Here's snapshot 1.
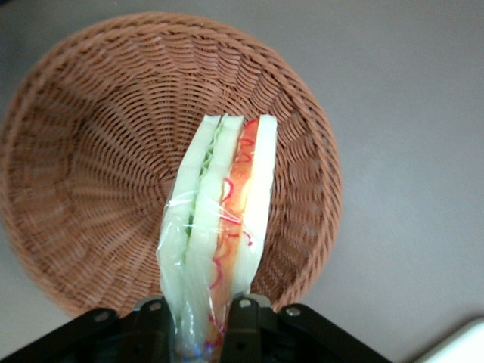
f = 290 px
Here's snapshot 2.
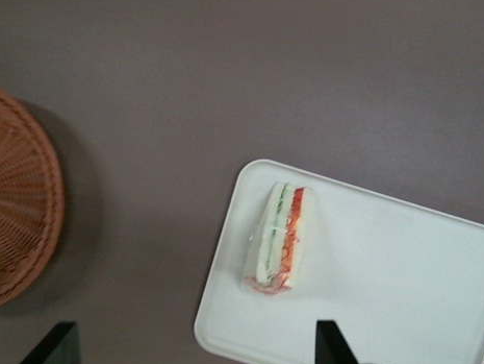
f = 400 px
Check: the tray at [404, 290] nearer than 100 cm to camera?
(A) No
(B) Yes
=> (B)
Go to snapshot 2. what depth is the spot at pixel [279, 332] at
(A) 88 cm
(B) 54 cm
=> (B)
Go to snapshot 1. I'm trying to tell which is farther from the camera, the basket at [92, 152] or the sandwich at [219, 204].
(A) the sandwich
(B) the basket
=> (B)
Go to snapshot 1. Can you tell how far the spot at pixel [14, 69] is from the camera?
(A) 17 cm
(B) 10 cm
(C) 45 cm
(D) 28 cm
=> (D)
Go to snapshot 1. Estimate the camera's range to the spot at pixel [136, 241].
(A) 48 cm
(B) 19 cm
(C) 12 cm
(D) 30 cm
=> (D)
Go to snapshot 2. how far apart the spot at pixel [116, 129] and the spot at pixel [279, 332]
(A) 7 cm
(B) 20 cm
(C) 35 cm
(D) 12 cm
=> (C)
